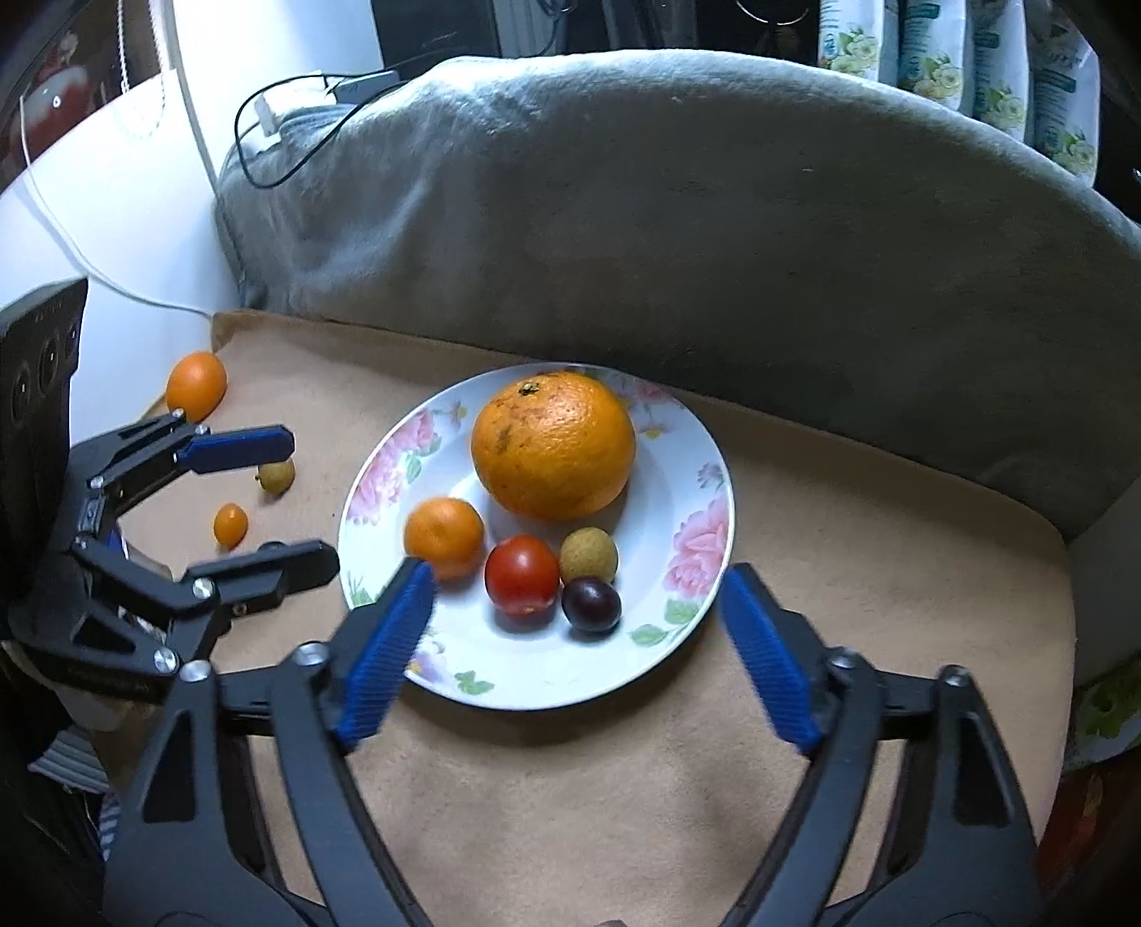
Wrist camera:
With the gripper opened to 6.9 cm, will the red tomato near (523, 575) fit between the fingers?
Yes.
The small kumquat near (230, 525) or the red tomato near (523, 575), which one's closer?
The red tomato.
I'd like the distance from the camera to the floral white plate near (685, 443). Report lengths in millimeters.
199 mm.
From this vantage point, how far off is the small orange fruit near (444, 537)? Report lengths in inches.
6.9 in.
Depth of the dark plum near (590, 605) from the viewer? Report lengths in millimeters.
152 mm.
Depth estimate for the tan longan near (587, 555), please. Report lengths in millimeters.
170 mm.
